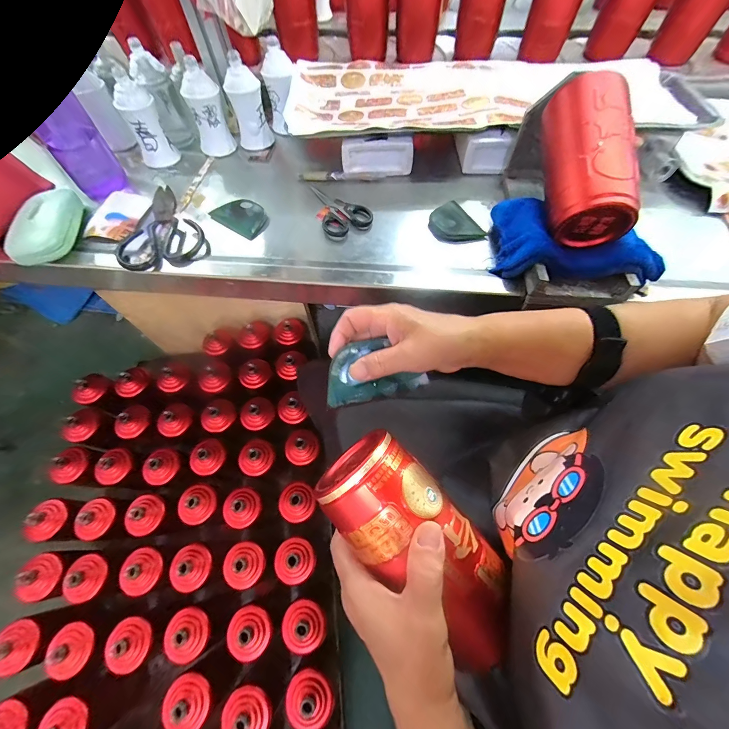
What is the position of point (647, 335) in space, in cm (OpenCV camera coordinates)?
(23.6, -2.4, 26.6)

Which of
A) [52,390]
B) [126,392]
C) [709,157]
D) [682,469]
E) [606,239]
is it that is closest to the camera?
[682,469]

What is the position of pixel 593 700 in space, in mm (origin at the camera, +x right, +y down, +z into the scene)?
(101, 148, 141)

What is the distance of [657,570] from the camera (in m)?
0.141

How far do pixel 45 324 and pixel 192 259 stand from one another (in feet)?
4.091

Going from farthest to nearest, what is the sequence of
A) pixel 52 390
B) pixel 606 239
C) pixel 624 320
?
pixel 52 390
pixel 606 239
pixel 624 320

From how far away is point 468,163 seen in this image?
1.579ft

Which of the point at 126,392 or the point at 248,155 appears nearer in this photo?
the point at 248,155

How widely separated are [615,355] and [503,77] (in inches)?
22.79

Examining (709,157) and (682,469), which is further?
(709,157)

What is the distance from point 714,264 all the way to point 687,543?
1.830ft

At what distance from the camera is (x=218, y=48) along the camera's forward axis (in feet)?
1.604

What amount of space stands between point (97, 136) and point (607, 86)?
64.6 centimetres

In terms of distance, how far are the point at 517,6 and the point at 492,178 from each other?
663 mm

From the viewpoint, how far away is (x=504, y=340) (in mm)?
274

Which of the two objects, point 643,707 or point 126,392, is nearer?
point 643,707

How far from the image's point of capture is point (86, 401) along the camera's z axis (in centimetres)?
79.8

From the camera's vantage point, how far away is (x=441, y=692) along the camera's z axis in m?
0.190

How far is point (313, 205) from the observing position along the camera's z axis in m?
0.475

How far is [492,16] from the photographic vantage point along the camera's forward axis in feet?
1.826

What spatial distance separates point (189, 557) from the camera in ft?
2.045

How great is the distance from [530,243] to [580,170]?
0.257 feet

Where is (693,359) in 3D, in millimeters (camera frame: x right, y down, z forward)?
(253, -4, 245)
